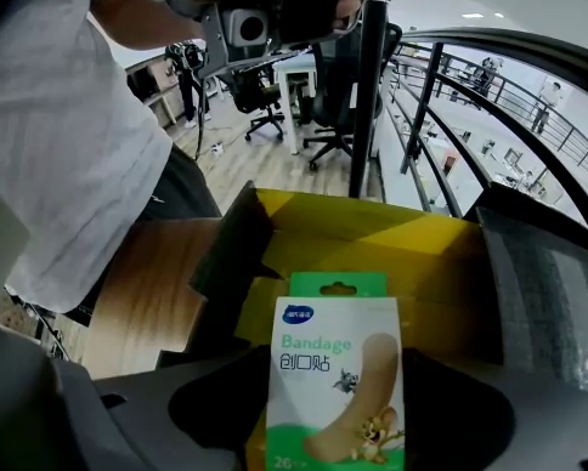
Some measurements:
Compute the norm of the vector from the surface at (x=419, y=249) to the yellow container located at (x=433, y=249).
The distance is about 1.0 cm.
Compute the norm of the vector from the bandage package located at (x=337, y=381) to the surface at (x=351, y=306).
The distance is about 3.6 cm.
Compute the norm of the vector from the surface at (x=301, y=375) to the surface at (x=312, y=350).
The distance is about 1.3 cm.
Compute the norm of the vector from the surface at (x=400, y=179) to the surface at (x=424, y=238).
The distance is about 108.8 cm.
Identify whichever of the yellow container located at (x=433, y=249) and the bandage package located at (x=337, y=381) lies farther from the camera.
The yellow container lies farther out.
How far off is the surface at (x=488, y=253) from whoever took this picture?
6.1 cm.
